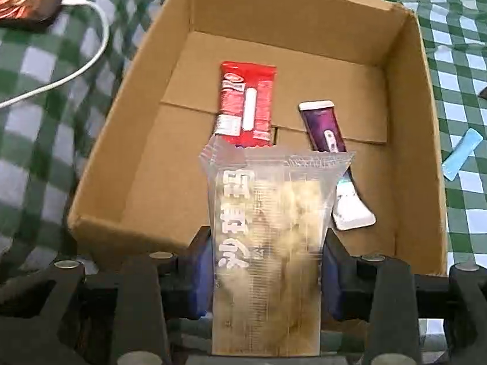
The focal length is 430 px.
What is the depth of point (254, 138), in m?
0.446
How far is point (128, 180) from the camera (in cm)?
39.3
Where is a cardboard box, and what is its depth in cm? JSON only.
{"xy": [350, 50], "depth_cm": 53.2}
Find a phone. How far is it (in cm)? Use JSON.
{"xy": [28, 3], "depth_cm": 35.0}
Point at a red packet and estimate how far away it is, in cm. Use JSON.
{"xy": [244, 120], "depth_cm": 45.6}
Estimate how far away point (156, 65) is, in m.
0.434
